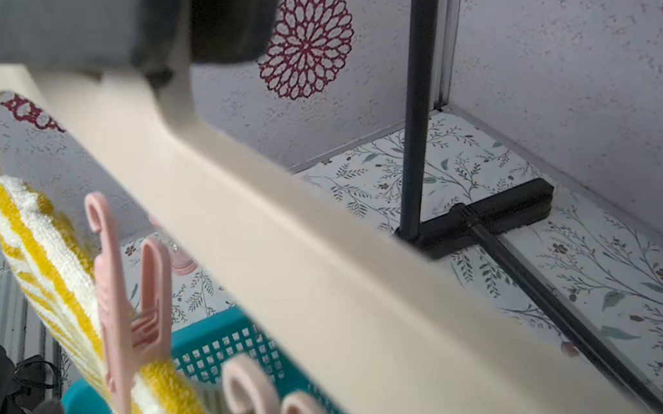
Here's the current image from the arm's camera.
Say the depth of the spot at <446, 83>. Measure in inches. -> The spot at <446, 83> sits about 33.6 in away.
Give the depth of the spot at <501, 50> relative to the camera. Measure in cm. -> 73.5 cm.
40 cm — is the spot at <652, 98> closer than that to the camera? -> No.
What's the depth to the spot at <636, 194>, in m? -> Somewhere near 0.650 m.
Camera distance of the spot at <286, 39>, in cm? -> The camera is 67.6 cm from the spot at <286, 39>.
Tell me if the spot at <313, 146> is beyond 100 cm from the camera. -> No.
